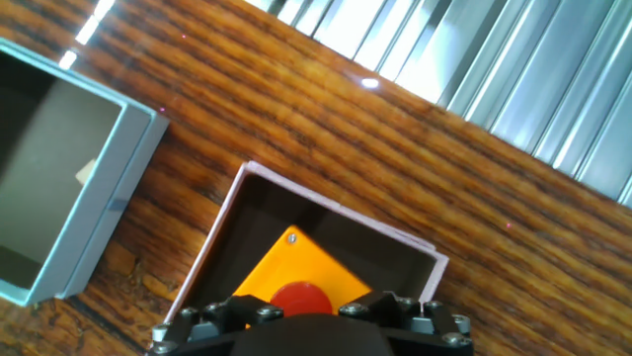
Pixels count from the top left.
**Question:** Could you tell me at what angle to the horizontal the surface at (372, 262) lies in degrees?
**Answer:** 3°

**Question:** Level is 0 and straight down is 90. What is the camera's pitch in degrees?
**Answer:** 86°

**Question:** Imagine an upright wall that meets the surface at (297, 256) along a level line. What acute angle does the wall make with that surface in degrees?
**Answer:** 85°

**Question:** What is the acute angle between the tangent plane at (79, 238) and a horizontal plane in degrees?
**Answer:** 90°

